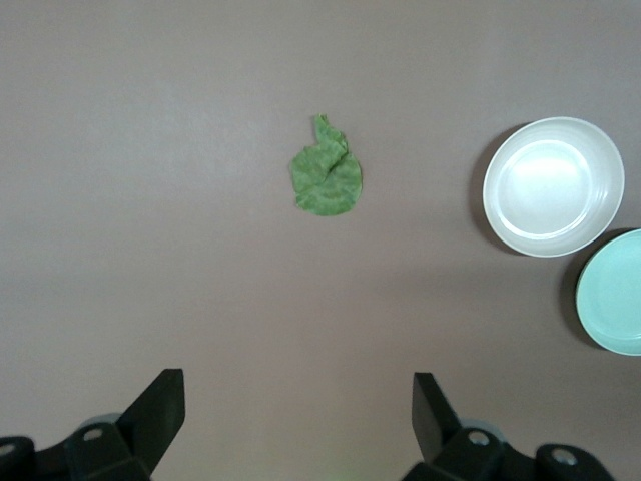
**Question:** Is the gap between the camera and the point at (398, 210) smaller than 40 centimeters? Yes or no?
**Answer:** no

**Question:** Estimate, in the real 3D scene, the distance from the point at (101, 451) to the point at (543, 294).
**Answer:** My estimate is 0.640 meters.

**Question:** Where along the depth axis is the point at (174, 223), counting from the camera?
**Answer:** I'd say 0.596 meters.

